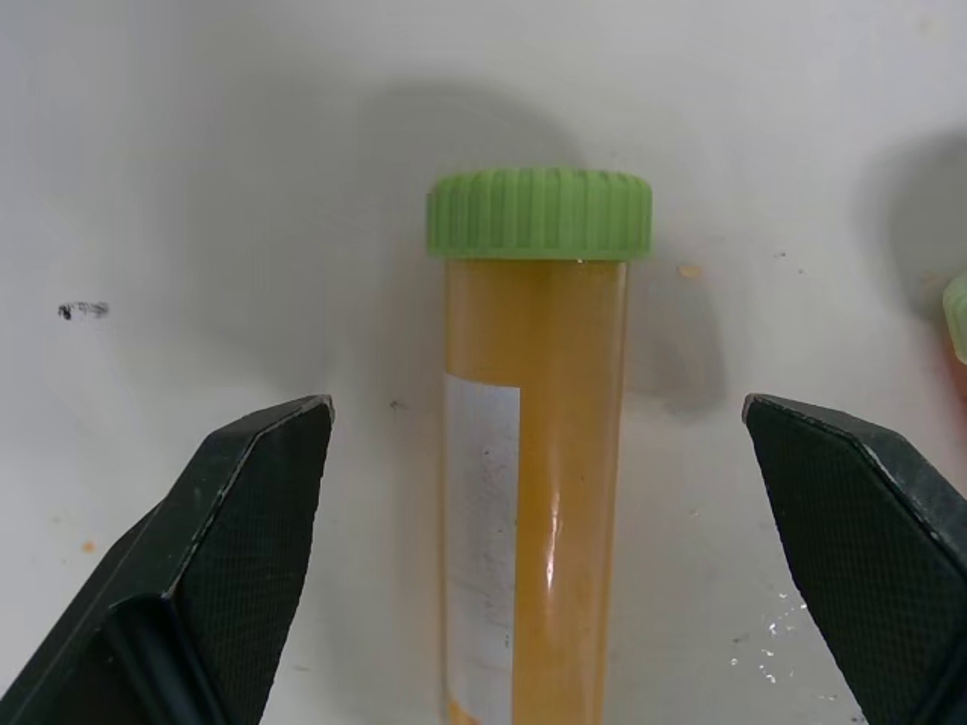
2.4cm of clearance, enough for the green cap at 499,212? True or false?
true
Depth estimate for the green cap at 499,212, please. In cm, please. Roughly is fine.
8
